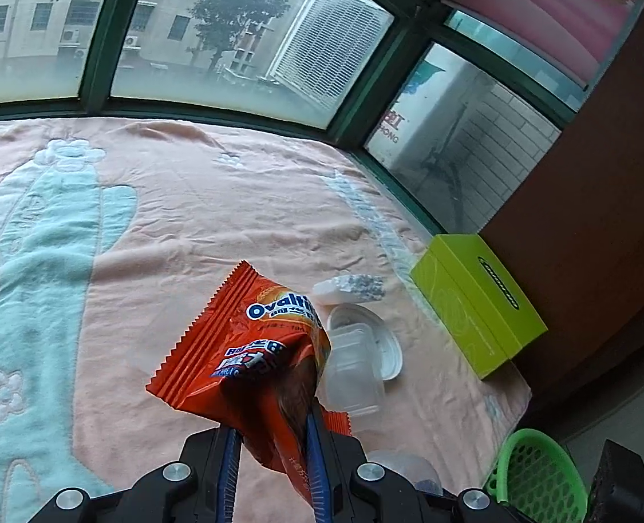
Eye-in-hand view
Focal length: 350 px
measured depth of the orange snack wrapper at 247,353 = 10 centimetres
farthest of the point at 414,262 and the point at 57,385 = the point at 414,262
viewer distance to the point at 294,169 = 64 centimetres
